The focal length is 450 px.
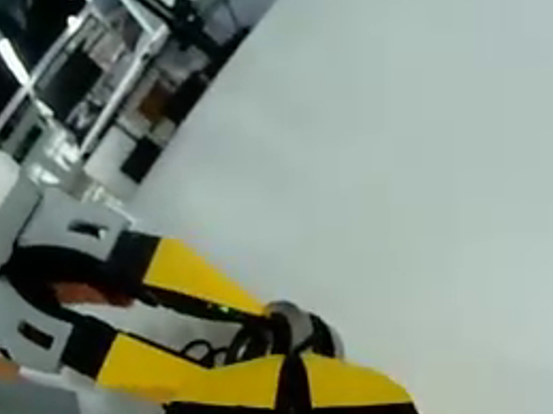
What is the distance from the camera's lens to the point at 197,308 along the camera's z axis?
159 mm

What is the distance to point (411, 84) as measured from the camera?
0.684ft

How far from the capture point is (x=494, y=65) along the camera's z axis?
0.16 m

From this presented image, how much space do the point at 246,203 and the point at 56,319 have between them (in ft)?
0.48

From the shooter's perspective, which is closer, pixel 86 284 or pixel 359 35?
pixel 86 284

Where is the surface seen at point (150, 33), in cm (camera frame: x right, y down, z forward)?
(-22.0, -29.2, 71.2)

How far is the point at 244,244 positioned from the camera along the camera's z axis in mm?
251

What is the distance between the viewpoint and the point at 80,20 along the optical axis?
4.88 metres

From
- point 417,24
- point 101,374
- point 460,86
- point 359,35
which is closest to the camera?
point 101,374

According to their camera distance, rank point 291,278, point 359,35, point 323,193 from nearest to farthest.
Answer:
point 291,278
point 323,193
point 359,35

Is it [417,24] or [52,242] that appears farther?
[417,24]

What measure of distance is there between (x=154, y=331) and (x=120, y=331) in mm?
134

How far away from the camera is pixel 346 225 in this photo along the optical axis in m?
0.19

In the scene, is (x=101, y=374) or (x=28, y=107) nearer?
(x=101, y=374)

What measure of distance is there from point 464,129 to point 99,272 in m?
0.15

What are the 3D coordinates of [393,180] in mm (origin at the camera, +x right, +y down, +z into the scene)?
(47, -10, 176)

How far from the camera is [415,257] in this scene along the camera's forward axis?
0.14 meters

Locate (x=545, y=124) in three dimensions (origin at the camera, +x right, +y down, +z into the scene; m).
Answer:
(0.086, -0.024, 0.125)

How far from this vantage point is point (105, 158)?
3957mm

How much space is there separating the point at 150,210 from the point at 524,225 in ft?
1.40

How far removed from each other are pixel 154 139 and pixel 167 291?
4.38 m

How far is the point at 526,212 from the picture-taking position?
0.381 ft

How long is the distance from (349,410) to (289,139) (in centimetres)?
22.2
